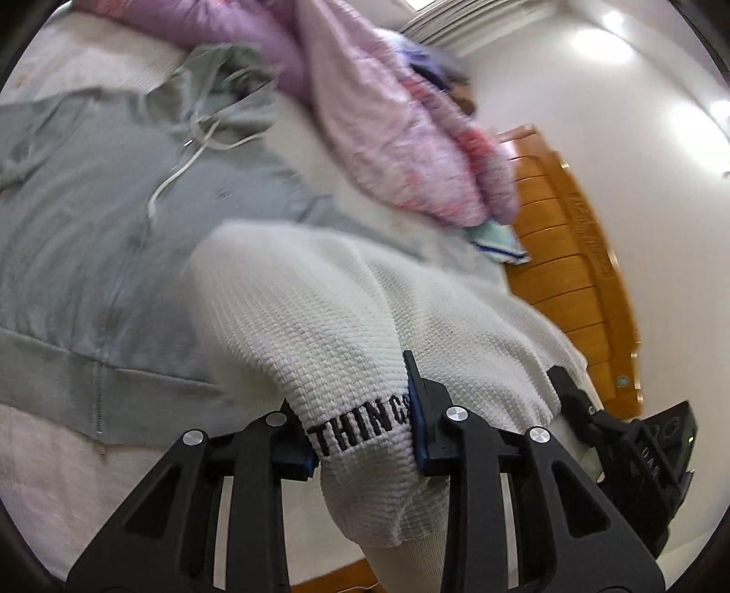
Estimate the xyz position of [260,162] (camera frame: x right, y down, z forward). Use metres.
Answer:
(-0.167, -0.203, 0.376)

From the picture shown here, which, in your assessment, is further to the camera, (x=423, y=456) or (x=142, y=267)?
(x=142, y=267)

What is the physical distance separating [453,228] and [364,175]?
0.464 metres

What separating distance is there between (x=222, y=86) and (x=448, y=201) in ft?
2.041

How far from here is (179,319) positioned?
23.4 centimetres

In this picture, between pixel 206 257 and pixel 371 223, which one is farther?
pixel 371 223

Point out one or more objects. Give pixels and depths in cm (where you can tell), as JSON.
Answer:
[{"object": "white waffle-knit sweater", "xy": [319, 328], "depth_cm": 9.1}, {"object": "wooden headboard", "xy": [578, 292], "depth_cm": 99.9}, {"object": "bed", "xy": [42, 478]}, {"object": "grey zip hoodie", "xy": [91, 219]}]

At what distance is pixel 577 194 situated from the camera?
1.101m

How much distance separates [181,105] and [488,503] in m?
0.499

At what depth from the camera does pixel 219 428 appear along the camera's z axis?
0.228m

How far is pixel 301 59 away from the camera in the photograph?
17.44 inches

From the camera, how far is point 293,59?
433 mm

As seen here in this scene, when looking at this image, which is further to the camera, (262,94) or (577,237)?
(577,237)

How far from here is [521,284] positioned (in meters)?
1.188

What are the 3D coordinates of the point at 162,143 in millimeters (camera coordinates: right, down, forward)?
(-269, -197, 251)

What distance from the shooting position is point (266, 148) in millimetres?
393

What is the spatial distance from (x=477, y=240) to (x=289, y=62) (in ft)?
2.977

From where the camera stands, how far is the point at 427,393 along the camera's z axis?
3.41 inches
